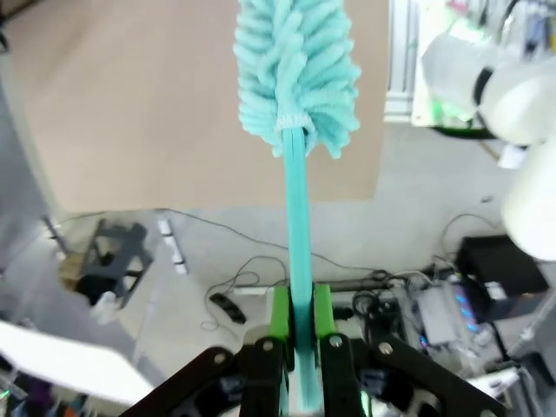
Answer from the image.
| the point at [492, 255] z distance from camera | 159.0 cm. |
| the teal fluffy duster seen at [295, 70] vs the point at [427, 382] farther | The teal fluffy duster seen at [295, 70]. |
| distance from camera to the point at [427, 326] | 166.3 cm. |
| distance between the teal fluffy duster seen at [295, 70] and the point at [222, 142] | 34.3 cm. |
